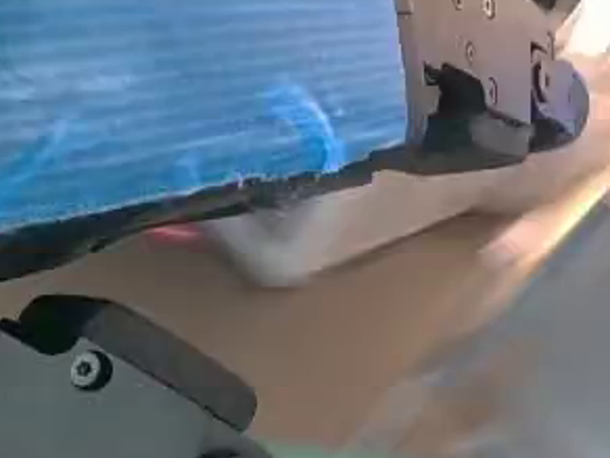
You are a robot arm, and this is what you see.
The image puts the spot at column 299, row 398 at a depth of 172 centimeters.
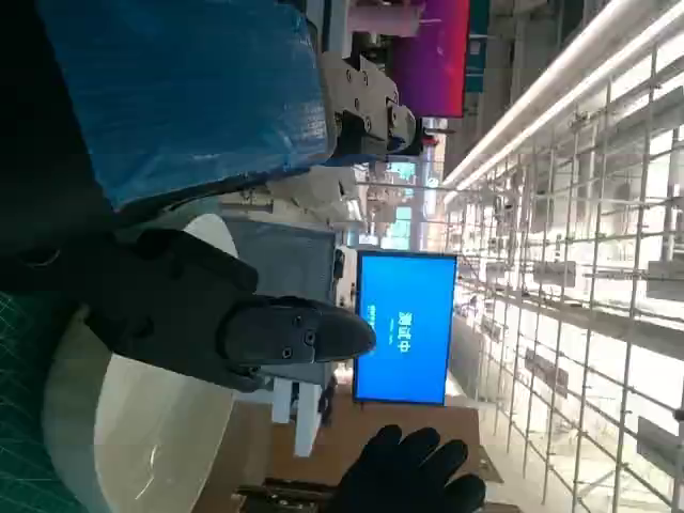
The image puts the plate at column 127, row 426 at a depth of 33 centimeters.
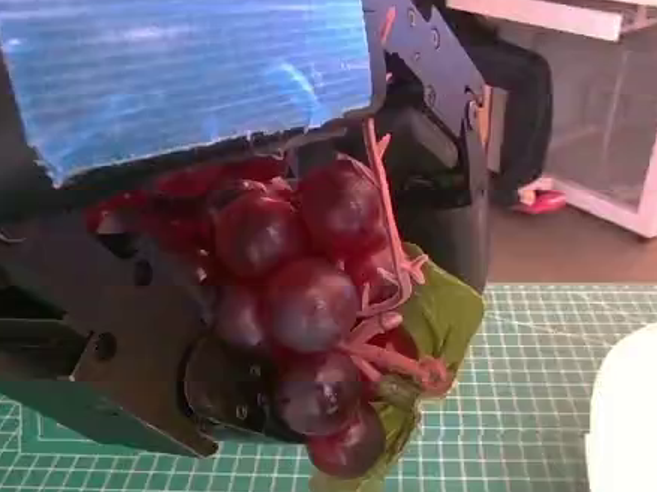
The image puts the grapes at column 303, row 305 at a depth of 9 centimeters.
